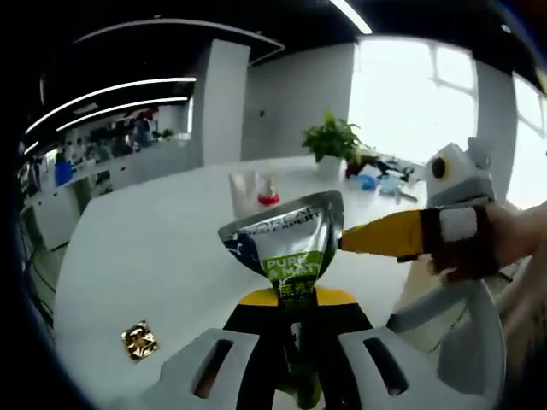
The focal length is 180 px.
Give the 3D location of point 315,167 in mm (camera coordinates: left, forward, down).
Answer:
(-163, 1232, -293)

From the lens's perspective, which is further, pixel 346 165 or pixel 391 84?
pixel 391 84

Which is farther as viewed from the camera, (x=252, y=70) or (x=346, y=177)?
(x=252, y=70)

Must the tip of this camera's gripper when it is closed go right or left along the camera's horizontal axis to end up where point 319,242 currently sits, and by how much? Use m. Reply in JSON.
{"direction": "right", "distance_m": 0.021}

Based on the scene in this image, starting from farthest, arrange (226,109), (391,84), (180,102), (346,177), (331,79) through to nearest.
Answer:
(180,102) > (226,109) > (331,79) > (391,84) > (346,177)

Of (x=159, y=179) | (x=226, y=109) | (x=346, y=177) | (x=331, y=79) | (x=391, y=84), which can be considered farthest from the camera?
(x=226, y=109)

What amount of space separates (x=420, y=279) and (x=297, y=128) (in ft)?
8.968

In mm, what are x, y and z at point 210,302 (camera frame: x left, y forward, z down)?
(136, 253, 155)

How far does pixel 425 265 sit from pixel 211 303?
1.621 feet

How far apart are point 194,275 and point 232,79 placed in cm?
289.2

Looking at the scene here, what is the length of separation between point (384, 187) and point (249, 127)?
3.077 m

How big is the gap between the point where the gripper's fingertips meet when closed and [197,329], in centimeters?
20.6

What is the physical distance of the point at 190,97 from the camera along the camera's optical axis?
13.264ft

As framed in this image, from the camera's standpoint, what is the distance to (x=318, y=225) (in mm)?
131

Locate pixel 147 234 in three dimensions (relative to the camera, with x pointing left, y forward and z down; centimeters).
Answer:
(40.5, 38.4, 6.8)

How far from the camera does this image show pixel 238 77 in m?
2.168

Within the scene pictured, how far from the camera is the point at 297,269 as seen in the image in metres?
0.106

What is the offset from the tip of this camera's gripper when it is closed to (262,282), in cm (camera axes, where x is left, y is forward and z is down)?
(5.2, 19.0, 8.3)

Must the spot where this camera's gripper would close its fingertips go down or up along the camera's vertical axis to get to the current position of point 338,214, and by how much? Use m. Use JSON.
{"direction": "up", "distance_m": 0.047}

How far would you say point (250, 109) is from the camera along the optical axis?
10.061ft

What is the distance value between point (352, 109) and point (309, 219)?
2481mm

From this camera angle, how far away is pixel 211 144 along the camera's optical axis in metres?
2.406

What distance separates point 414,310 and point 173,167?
141.2cm

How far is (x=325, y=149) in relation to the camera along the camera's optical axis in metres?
0.940

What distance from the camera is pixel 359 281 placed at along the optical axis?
1.076ft

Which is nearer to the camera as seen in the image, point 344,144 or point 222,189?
point 222,189

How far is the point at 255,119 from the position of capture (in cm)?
305.6
